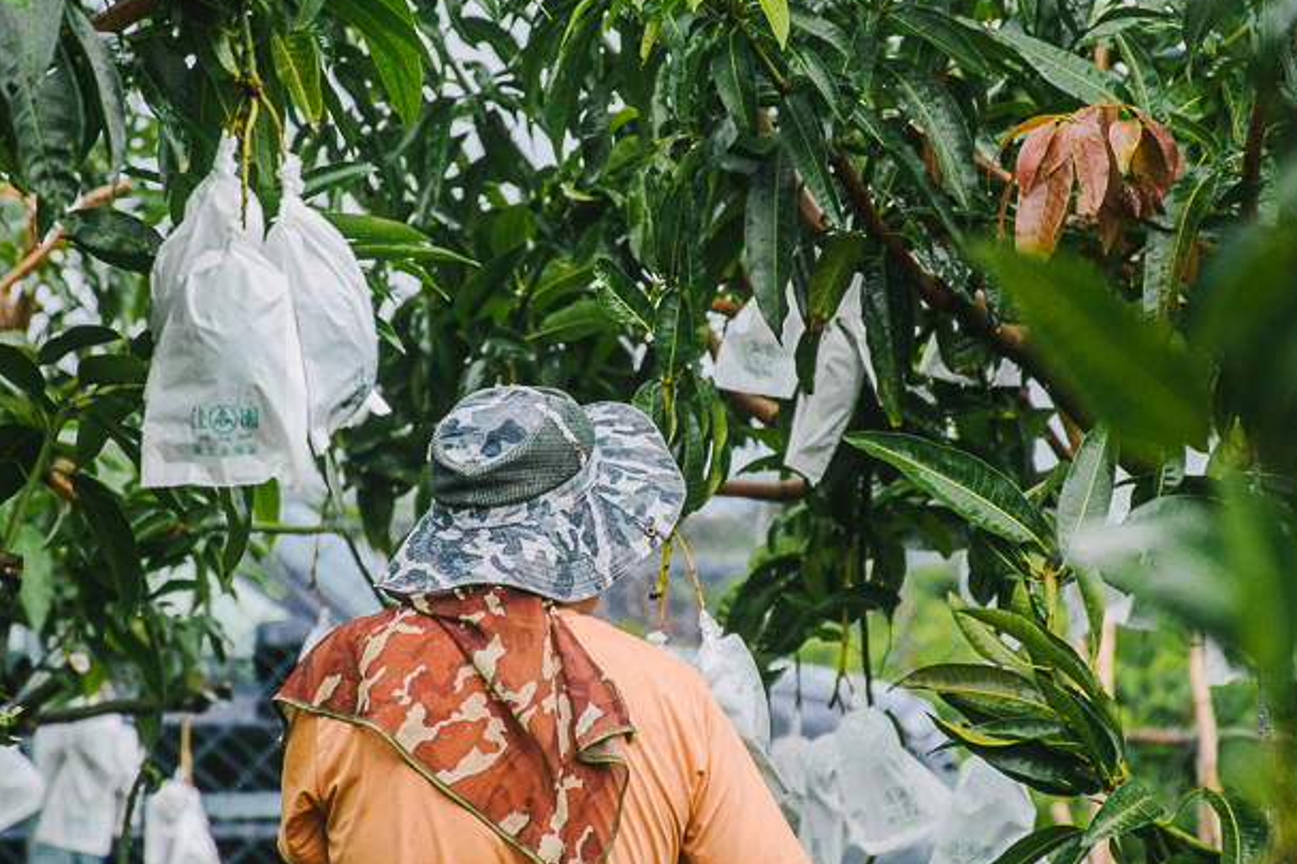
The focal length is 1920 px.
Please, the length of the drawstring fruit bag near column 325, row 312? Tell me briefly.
Maybe 0.28 meters.
